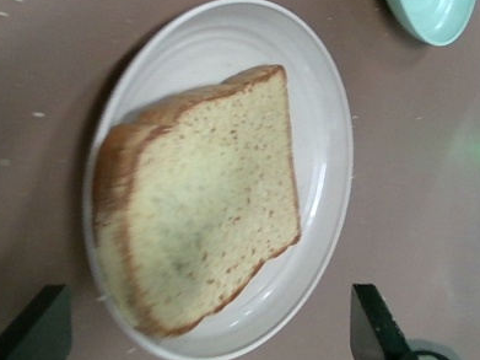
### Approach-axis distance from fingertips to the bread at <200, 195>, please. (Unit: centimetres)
7.4 centimetres along the approach axis.

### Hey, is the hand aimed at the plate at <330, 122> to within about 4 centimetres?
no

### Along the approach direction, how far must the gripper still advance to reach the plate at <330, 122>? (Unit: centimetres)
It's 17.3 centimetres.

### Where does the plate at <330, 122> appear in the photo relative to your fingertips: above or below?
The plate at <330, 122> appears above the fingertips in the photo.

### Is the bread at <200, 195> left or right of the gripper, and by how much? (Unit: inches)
About 0.4 inches to the left, I think.

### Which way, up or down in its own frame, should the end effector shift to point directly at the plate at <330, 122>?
Move up.

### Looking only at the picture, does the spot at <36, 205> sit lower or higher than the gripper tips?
In the picture, the spot at <36, 205> appears higher than the gripper tips.

